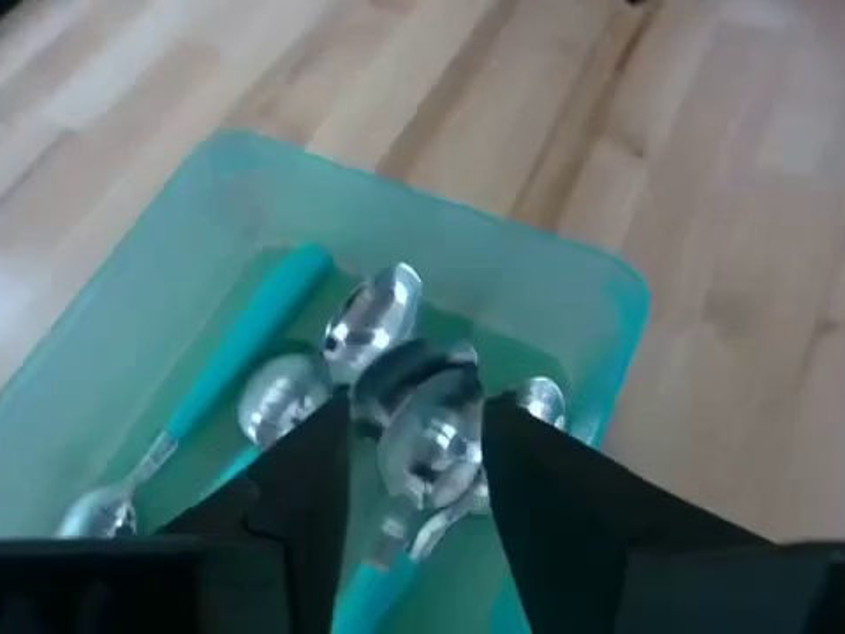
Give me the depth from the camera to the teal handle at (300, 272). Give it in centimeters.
26.9 centimeters
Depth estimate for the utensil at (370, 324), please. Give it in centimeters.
24.6 centimeters
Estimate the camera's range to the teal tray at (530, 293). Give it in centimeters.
26.4 centimeters
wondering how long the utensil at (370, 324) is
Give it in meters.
0.055 meters
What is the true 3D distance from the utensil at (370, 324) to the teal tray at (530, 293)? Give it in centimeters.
7.8 centimeters
